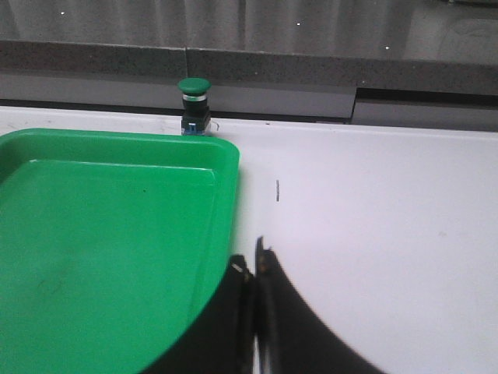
Query: Determine the displacement, expressed in the gripper frame, that brings the fingertips to the green button. No need to be exact. Reply in plain English.
Result: The TCP reaches the green button after a tool-frame translation of 7cm left, 2cm up and 35cm forward.
